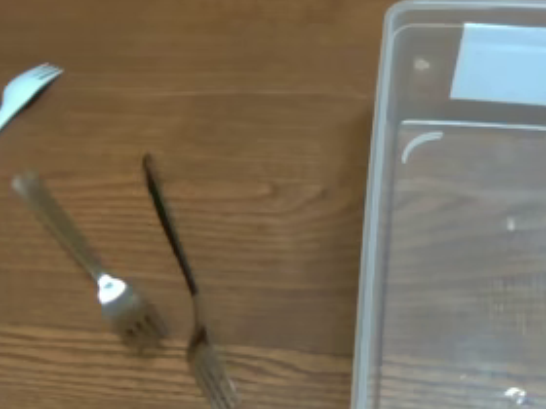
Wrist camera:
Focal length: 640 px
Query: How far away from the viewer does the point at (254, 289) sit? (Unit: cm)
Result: The distance from the camera to the point at (254, 289) is 40.0 centimeters.
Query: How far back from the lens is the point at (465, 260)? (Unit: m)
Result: The distance from the camera to the point at (465, 260) is 0.397 meters.
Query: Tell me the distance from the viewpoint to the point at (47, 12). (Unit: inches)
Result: The distance between the lens and the point at (47, 12) is 23.0 inches.
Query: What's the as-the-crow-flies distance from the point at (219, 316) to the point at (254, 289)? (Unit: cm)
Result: distance from the point at (219, 316) to the point at (254, 289) is roughly 2.8 centimeters
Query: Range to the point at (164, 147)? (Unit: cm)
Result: The point at (164, 147) appears at a camera distance of 47.8 centimeters.
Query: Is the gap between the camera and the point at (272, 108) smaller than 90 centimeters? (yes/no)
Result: yes
